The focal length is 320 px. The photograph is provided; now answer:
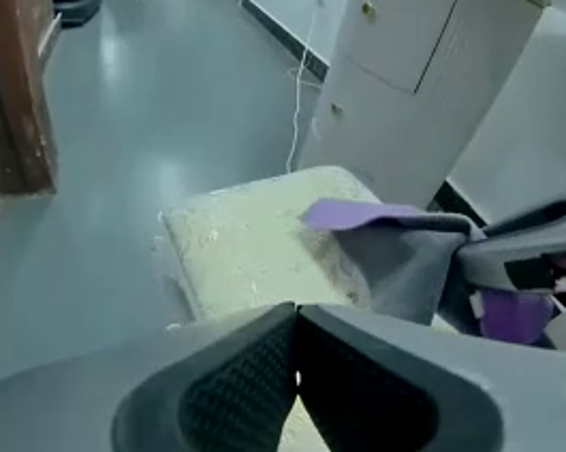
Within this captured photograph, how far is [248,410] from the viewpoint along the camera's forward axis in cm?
9.0

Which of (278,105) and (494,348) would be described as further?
(278,105)

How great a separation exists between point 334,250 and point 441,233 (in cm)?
12.3

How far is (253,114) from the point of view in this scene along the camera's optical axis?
1.24 metres

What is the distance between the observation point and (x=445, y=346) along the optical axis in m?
0.08

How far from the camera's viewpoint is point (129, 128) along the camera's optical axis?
3.320 feet

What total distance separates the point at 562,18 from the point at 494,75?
1.316 ft

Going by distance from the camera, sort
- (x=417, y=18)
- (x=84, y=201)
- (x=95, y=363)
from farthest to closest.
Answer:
(x=84, y=201)
(x=417, y=18)
(x=95, y=363)

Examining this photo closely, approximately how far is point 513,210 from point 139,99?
1.37 m

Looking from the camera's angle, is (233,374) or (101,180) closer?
(233,374)

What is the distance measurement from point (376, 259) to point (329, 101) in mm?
517

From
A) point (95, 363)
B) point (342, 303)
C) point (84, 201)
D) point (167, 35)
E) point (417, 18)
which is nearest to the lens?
point (95, 363)

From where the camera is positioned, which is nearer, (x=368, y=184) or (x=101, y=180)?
(x=368, y=184)

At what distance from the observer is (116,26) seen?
1.51 m

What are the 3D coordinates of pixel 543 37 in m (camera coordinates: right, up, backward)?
(0.710, 0.469, -0.615)

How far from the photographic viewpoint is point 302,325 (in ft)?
0.35

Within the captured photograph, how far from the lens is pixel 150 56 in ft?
4.50

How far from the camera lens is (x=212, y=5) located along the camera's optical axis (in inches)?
84.48

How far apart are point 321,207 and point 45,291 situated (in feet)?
2.18

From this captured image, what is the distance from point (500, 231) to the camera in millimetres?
213

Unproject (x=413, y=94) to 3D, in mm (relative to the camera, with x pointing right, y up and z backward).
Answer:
(244, 236, -534)

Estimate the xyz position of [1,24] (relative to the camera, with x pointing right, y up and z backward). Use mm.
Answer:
(-550, 349, -418)
